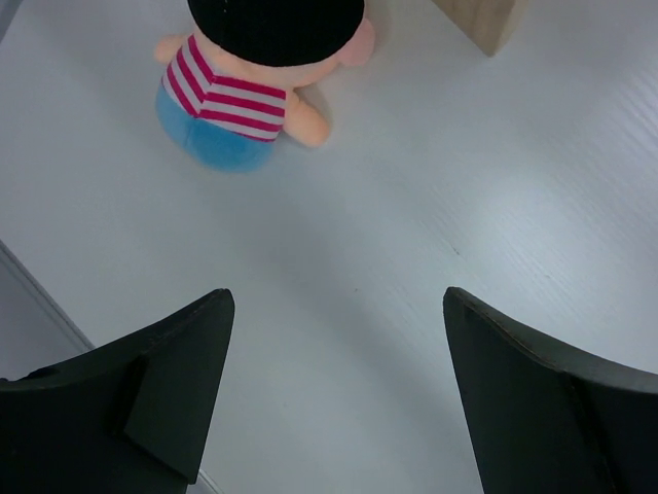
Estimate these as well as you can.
(1) Distance of the spot at pixel 295,338 from the lens in centimeters? A rough figure will do.
Solution: 36 cm
(2) Which sits further from the lens, the spot at pixel 475,387 or the spot at pixel 3,366?
Solution: the spot at pixel 3,366
(3) Can you tell how far the spot at pixel 326,412 is from the camera in centimeters? A rough figure will do.
Solution: 37 cm
(4) Camera-to-spot at pixel 5,244 range in centimeters? A rough figure will do.
Solution: 44 cm
(5) Next, the distance between the spot at pixel 475,387 and the spot at pixel 326,412. Answer in centimeters. A rough figure will do.
Solution: 28 cm
(6) Is distance camera to the spot at pixel 595,44 smaller than 12 cm?
Solution: no
